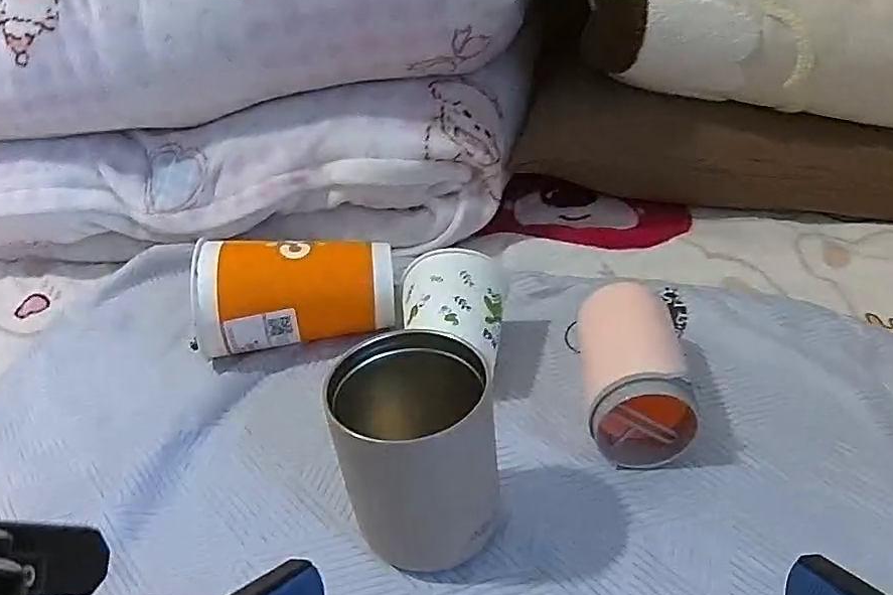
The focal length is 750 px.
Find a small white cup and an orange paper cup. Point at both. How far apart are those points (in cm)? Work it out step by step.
Small white cup: at (452, 291), depth ≈ 46.1 cm
Orange paper cup: at (257, 295), depth ≈ 46.3 cm
Gap in the image plane ≈ 13.1 cm
Depth gap = 46.3 − 46.1 = 0.2 cm
Total distance = √(gap in the image plane² + depth gap²) = √(13.1² + 0.2²) = 13.1 cm
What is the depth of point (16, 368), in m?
0.489
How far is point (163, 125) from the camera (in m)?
0.560
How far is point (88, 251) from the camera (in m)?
0.607
